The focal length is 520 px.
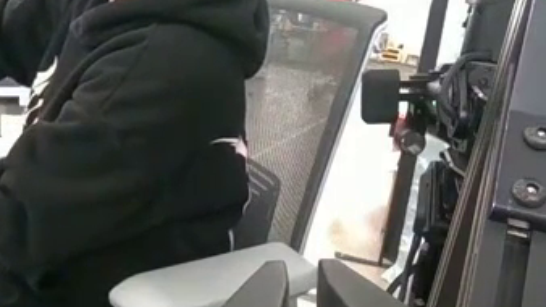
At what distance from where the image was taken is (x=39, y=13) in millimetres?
630

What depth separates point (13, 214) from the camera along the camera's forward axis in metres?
0.421

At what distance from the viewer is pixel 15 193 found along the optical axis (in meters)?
0.420

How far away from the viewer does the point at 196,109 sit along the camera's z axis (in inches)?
18.44

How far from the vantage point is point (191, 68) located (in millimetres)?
467

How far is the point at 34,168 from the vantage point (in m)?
0.425

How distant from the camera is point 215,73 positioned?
483 mm
